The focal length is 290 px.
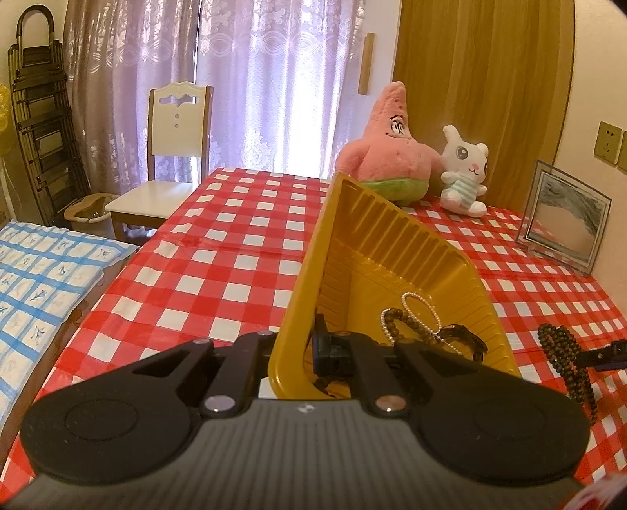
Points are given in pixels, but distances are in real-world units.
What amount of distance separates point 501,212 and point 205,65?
4.645 feet

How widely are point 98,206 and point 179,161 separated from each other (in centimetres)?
64.5

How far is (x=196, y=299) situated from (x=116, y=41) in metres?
1.727

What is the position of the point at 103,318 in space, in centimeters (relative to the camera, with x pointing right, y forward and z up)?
(-20.5, 23.8, -7.1)

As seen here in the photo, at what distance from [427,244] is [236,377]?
304 mm

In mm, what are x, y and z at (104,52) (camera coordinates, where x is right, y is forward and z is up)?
(-1181, 1106, 1148)

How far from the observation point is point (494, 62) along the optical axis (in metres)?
0.452

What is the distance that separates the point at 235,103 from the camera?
129.4 cm

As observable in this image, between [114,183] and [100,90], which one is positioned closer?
[100,90]

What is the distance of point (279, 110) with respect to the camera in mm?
1330

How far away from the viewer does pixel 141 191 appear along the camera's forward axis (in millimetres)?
1305

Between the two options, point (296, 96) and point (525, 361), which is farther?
point (296, 96)

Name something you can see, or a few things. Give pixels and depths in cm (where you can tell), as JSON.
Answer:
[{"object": "black watch", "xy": [463, 337], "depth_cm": 24.1}, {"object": "yellow plastic tray", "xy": [376, 251], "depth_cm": 33.4}, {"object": "pearl bracelet", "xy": [419, 304]}, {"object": "white chair", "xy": [176, 139], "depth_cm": 131.1}, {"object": "blue checked bed", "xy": [42, 258]}]

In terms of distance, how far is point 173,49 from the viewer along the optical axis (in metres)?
1.131

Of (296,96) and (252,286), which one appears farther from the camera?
(296,96)

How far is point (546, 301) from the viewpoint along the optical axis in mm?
335

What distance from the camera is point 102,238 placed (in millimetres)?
798

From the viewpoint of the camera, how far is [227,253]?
1.187 ft
